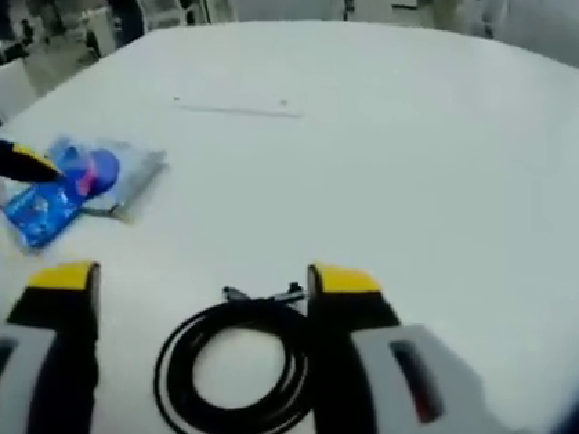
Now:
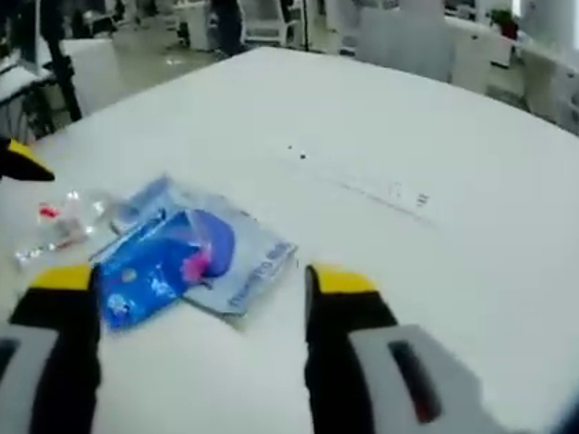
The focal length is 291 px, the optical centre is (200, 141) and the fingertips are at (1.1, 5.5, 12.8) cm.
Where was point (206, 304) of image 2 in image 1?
[97, 208]
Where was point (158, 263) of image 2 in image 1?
[61, 191]
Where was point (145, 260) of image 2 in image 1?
[51, 189]
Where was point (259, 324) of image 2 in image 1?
[142, 215]
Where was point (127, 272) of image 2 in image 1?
[40, 203]
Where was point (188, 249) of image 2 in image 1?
[80, 173]
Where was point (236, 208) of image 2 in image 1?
[120, 142]
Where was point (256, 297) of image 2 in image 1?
[135, 195]
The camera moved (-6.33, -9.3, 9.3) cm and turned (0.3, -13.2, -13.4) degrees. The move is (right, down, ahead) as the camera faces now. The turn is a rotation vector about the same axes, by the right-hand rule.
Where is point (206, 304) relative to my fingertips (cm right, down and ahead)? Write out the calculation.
Match in image 1: (97, 208)
Lens distortion: too large to triangulate
Depth by eye ≈ 24.0 cm
Right of the camera ≈ 0.6 cm
Down from the camera ≈ 15.2 cm
Offset = (right, down, depth) - fingertips = (0.6, 15.2, 24.0) - (1.1, 5.5, 12.8) = (-0.5, 9.7, 11.2) cm
Between the fingers? no
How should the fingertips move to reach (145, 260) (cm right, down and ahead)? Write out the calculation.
Match in image 1: (51, 189)
Lens distortion: too large to triangulate
Depth by eye ≈ 27.1 cm
Right of the camera ≈ -5.5 cm
Down from the camera ≈ 12.0 cm
Offset = (right, down, depth) - fingertips = (-5.5, 12.0, 27.1) - (1.1, 5.5, 12.8) = (-6.6, 6.5, 14.3) cm
Between the fingers? no
